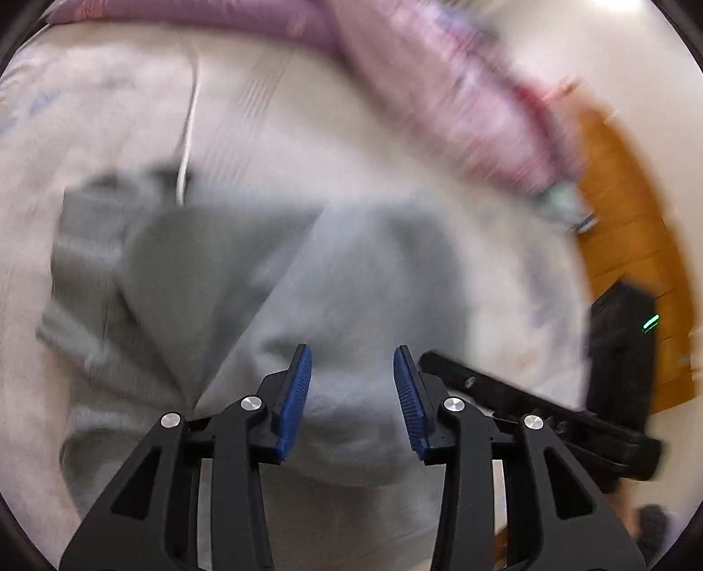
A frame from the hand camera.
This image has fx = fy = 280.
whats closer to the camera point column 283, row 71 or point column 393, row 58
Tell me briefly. Point column 283, row 71 is closest.
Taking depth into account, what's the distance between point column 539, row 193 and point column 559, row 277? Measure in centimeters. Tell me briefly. ~30.1 cm
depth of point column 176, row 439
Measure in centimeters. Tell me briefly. I'd estimate 5.7 cm.
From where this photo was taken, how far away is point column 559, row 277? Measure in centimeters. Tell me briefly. It's roughly 65.5 cm from the lens.
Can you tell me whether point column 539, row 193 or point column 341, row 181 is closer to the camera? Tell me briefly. Point column 341, row 181 is closer to the camera.
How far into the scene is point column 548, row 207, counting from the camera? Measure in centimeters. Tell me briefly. The camera is 76.2 cm from point column 548, row 207.
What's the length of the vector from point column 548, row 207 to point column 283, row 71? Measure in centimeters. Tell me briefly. Close to 92.6 cm.
